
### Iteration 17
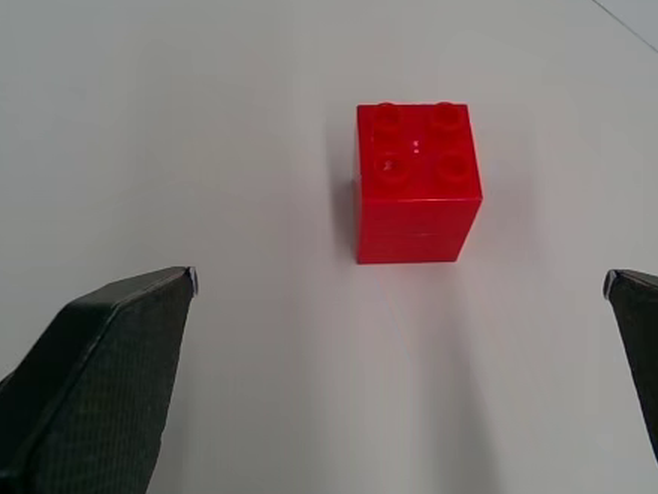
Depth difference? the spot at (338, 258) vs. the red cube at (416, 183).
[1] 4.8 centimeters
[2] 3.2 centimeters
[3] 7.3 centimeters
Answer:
[2]
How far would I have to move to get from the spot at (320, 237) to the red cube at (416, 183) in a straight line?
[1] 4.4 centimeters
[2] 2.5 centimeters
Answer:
[1]
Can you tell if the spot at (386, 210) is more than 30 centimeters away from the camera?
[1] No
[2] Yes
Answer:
[1]

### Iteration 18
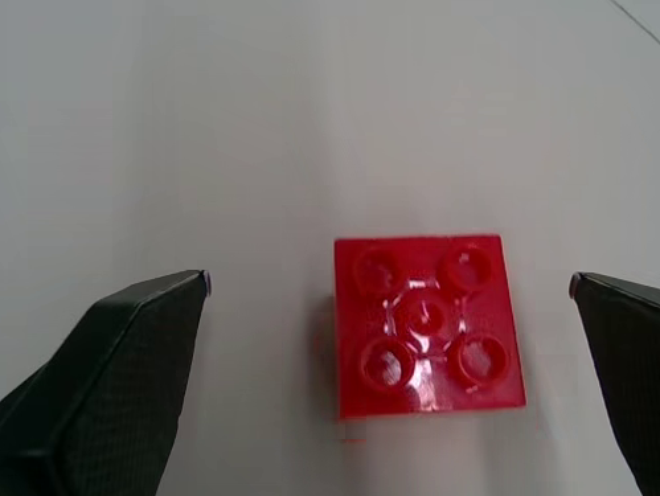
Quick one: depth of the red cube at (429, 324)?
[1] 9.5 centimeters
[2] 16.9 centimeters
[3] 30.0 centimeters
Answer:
[1]
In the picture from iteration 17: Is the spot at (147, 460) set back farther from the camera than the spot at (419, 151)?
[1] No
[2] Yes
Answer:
[1]
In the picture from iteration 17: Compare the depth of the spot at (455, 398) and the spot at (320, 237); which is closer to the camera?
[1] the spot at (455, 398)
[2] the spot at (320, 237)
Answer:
[1]

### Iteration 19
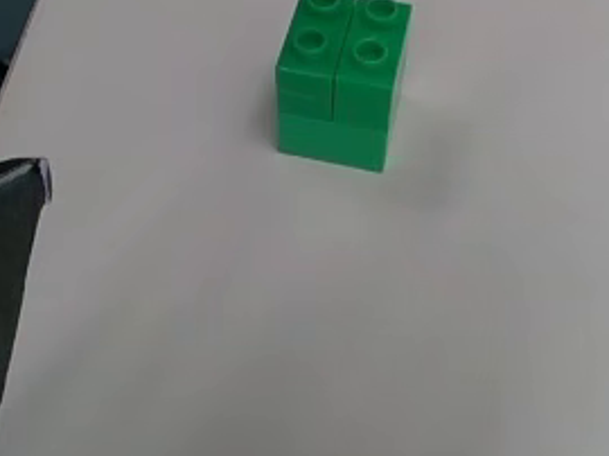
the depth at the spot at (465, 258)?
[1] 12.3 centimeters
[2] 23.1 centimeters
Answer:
[2]
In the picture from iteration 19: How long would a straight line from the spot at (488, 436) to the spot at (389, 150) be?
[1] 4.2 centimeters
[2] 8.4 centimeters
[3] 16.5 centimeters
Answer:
[2]
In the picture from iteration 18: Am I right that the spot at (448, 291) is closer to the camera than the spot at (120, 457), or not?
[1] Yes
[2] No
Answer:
[2]
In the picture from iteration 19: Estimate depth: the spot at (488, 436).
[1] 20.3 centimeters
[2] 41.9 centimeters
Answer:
[1]
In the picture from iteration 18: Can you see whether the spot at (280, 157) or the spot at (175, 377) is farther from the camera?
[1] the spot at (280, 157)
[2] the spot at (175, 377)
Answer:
[1]
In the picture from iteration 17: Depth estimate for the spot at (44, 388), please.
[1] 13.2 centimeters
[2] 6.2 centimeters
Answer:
[2]
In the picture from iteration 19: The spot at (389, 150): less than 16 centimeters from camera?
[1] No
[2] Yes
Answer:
[1]
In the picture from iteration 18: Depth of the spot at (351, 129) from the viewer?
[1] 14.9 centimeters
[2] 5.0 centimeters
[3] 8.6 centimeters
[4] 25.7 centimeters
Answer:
[1]
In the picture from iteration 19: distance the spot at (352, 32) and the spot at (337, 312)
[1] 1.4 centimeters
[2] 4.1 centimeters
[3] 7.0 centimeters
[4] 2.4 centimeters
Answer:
[3]
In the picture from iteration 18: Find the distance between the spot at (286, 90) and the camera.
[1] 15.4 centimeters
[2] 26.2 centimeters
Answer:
[1]
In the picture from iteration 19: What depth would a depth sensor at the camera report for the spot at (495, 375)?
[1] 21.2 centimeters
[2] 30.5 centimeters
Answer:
[1]
